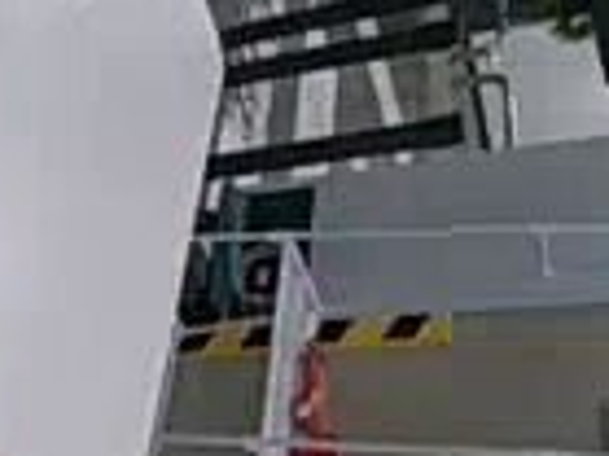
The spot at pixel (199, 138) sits 75.4 centimetres from the camera.
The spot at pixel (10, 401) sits 45.8 centimetres from the camera.
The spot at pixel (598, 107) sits 926.1 centimetres from the camera.
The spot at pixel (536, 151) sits 270.5 centimetres from the camera.
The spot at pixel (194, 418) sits 242.0 centimetres from the camera.
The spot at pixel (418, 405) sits 230.0 centimetres from the camera.
